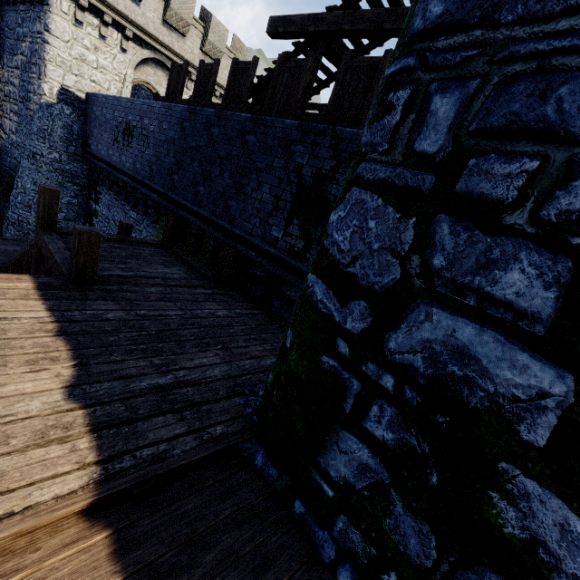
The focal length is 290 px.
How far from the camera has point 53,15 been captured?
40.8ft

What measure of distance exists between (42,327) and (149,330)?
1.26 meters

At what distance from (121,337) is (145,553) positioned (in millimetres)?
2665

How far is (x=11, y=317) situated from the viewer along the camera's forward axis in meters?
3.68

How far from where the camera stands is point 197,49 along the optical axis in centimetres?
1706

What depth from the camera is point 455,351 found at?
6.29 feet

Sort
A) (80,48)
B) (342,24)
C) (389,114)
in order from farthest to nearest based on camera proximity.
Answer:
(80,48) → (342,24) → (389,114)

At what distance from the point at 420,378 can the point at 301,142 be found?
16.4 feet

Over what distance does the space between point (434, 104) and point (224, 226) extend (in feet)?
18.6

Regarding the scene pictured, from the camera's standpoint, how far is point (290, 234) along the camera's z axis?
5.79 meters

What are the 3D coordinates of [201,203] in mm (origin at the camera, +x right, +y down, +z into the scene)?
(-2379, -2330, 7809)

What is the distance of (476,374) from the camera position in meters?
1.83

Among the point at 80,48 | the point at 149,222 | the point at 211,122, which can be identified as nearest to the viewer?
the point at 211,122

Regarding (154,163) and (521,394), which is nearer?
(521,394)

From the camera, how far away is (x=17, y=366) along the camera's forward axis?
120 inches

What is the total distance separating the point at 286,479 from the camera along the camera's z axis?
2.93 m

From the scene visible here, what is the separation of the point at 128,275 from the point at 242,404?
4.13 m

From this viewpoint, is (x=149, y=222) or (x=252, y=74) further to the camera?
(x=149, y=222)

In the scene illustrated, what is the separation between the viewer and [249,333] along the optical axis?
5.45 meters

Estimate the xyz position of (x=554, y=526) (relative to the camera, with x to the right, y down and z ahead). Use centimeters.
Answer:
(141, 127, 155)

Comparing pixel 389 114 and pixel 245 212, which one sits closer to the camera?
pixel 389 114

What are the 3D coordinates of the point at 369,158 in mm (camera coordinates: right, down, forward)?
(664, -1105, 2430)

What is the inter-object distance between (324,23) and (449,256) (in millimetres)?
7477
